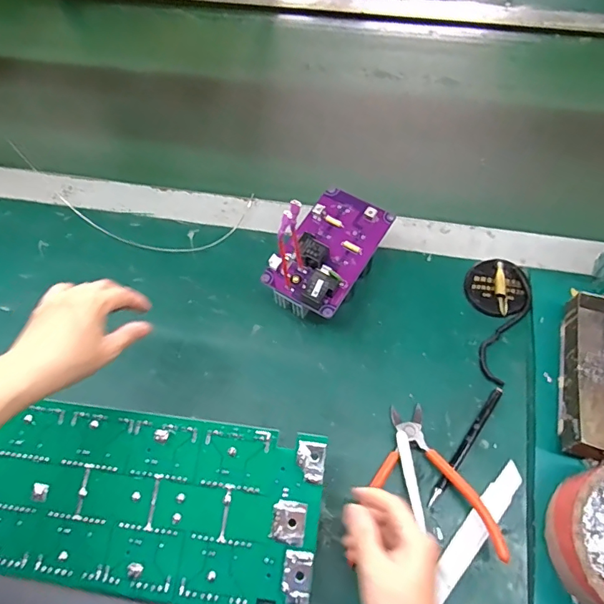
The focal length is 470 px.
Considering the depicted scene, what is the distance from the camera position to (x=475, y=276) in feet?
1.739

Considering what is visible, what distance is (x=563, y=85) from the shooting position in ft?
2.213

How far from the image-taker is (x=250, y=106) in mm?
707

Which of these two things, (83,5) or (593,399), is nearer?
(593,399)

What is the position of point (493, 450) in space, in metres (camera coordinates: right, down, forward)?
(0.185, 0.143, 0.448)

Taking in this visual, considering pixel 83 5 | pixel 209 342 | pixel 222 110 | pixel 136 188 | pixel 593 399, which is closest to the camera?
pixel 593 399

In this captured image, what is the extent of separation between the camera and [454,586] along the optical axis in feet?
1.310

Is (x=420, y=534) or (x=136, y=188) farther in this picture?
(x=136, y=188)

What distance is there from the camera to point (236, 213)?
584 millimetres

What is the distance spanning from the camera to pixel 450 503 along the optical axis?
429 mm

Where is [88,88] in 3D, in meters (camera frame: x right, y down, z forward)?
(-0.324, -0.325, 0.708)

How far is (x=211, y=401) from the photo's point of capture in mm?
484

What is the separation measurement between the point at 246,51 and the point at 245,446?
0.629 meters

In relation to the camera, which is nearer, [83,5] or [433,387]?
[433,387]

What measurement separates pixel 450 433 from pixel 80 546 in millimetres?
342

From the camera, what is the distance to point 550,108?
65.7cm

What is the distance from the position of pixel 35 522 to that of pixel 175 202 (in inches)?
14.99

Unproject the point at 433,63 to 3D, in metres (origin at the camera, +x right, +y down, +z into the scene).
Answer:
(0.201, -0.362, 0.708)

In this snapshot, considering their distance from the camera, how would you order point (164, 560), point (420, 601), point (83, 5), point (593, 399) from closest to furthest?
point (420, 601)
point (164, 560)
point (593, 399)
point (83, 5)

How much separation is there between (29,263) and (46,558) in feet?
1.101

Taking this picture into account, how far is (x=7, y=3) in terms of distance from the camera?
865 mm

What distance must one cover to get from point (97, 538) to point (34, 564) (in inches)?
2.09

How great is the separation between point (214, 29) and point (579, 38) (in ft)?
1.904
